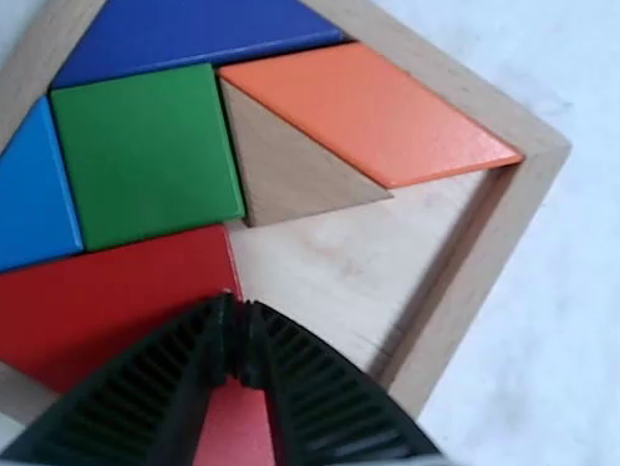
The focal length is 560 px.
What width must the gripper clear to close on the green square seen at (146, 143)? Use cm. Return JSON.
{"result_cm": 3.8}
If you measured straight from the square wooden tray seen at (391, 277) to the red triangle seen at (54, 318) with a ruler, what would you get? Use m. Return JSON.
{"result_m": 0.086}
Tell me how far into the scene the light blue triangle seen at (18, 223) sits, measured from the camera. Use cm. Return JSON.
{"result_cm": 13.1}
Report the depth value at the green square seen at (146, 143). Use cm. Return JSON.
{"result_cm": 13.4}
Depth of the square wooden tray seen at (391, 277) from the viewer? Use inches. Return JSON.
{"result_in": 5.9}
